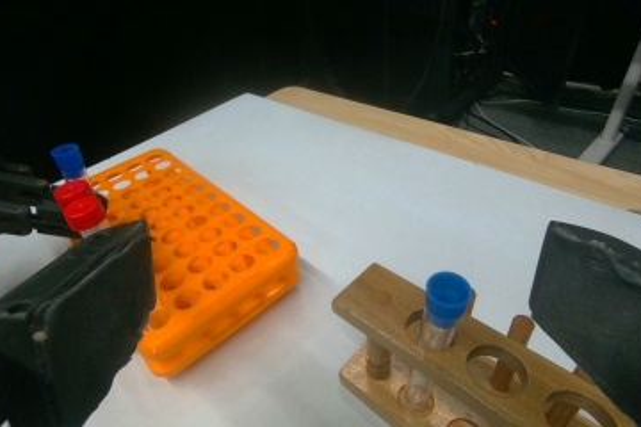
Seen from the camera, the brown wooden tube stand lies at a depth of 6 inches.
In the depth comparison of the orange rack and the blue cap at (447, 289), the closer one is the blue cap.
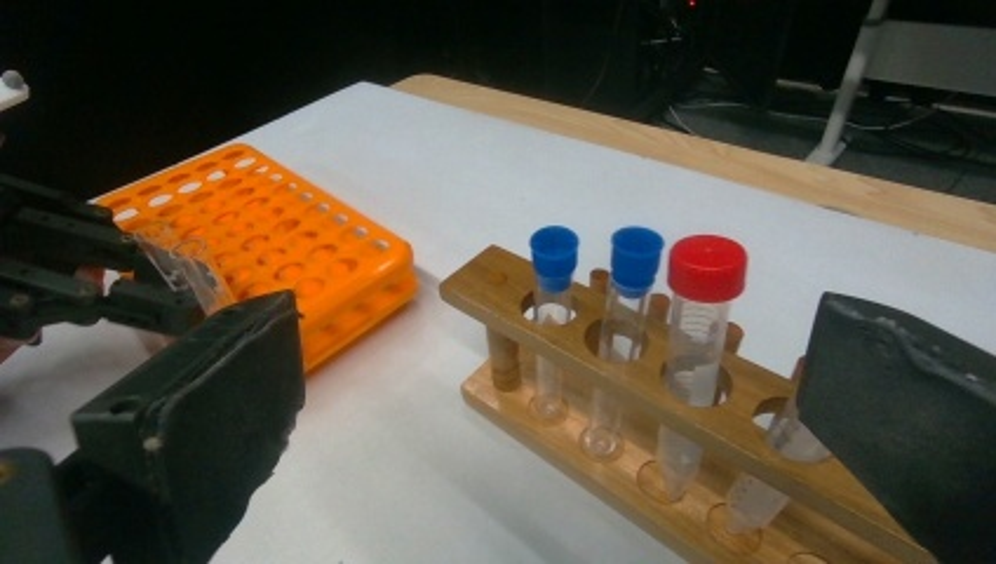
Seen from the camera, the orange rack at (287, 240) lies at a depth of 12 inches.
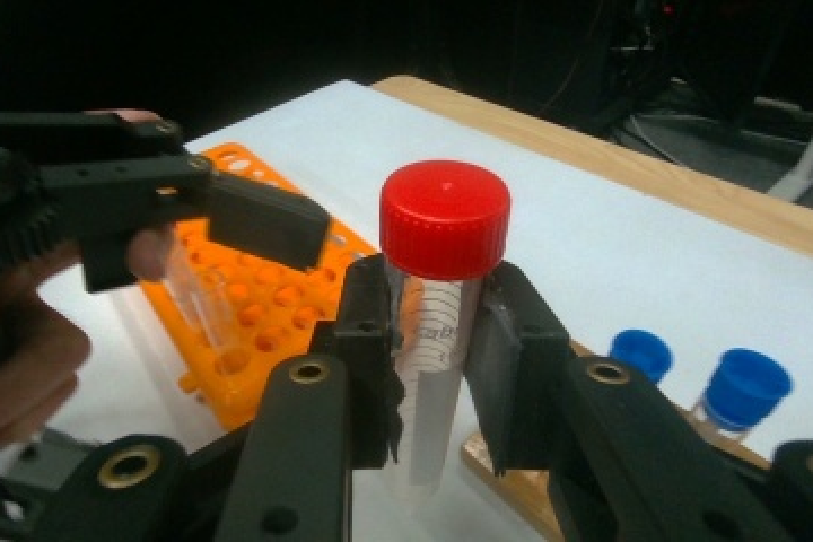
Seen from the camera, the red cap lies at a depth of 3 inches.
